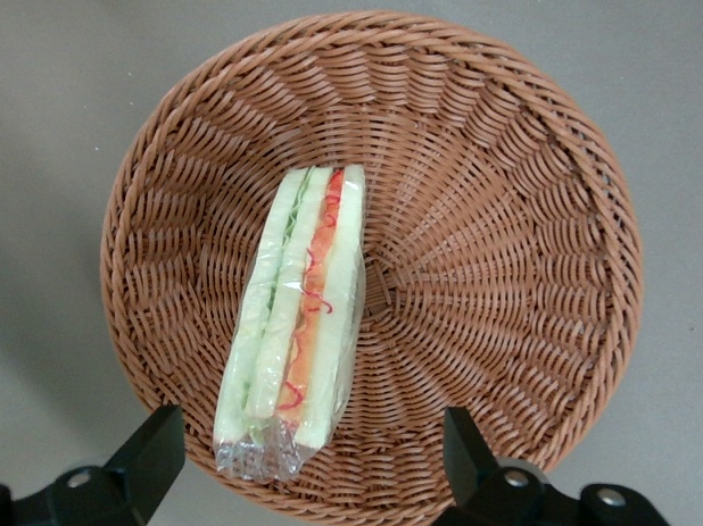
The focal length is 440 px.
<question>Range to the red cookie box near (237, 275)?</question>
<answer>This photo doesn't show any red cookie box.</answer>
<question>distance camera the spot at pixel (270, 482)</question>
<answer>10.8 in</answer>
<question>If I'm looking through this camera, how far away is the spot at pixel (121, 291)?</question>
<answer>9.8 in</answer>
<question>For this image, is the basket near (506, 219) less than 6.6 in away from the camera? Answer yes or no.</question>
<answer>no</answer>
